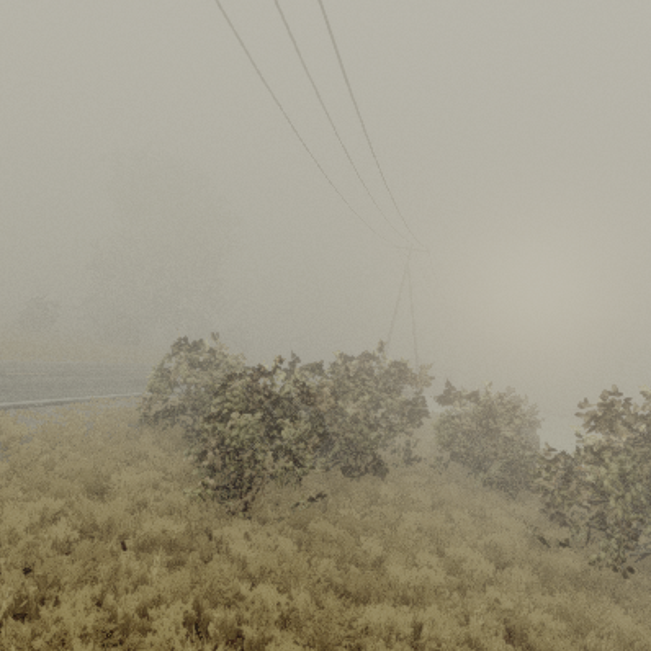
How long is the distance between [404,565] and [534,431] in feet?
53.4

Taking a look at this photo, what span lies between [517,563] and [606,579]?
4.77ft

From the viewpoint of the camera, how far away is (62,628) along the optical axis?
4.85m

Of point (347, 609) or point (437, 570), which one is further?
point (437, 570)

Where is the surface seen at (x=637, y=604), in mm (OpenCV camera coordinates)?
(5301, 4817, 9109)

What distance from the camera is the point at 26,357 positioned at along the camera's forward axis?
2579 centimetres

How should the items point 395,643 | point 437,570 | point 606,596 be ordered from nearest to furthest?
1. point 395,643
2. point 437,570
3. point 606,596

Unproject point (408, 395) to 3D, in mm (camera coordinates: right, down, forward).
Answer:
(5037, 4480, 33007)

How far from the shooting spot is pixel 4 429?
1150cm

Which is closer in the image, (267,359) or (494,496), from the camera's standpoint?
(494,496)

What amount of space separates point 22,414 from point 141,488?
22.4 ft

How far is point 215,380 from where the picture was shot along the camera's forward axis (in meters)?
14.7

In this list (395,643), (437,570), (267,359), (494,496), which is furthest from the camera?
(267,359)

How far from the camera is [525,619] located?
723 centimetres

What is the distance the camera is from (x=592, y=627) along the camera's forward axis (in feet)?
25.7

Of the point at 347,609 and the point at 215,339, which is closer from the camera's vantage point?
the point at 347,609

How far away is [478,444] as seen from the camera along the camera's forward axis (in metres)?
15.4

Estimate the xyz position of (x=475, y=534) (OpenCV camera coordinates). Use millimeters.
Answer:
(3040, 4333, 10782)

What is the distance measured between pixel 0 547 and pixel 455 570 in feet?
23.9

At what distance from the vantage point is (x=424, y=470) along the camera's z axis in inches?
584
